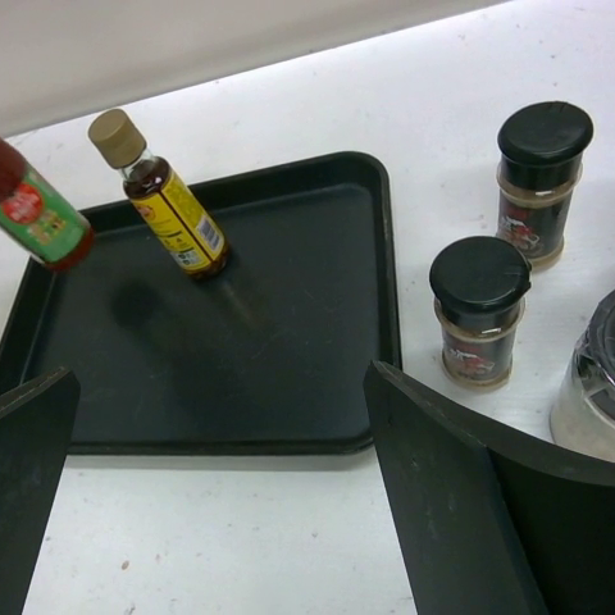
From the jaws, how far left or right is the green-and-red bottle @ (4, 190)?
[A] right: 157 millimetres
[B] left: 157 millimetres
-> [B]
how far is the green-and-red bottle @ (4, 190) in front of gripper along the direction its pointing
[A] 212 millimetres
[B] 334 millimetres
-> [A]
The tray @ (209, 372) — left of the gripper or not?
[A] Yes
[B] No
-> [A]
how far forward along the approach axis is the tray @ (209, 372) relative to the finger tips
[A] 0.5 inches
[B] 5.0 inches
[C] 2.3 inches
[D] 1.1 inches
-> [B]
